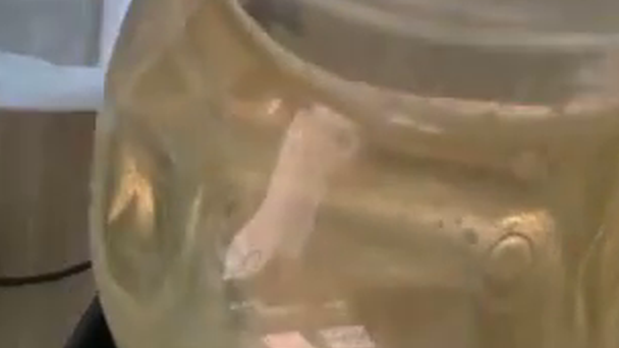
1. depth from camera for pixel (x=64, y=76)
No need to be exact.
~348 mm
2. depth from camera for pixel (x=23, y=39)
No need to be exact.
~344 mm
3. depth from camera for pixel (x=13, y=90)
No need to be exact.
~328 mm
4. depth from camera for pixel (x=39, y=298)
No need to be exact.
~376 mm
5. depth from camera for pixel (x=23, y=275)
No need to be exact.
~370 mm
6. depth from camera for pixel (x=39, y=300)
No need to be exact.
~376 mm
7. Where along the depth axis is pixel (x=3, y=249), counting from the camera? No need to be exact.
~363 mm
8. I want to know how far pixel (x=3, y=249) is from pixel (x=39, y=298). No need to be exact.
~35 mm
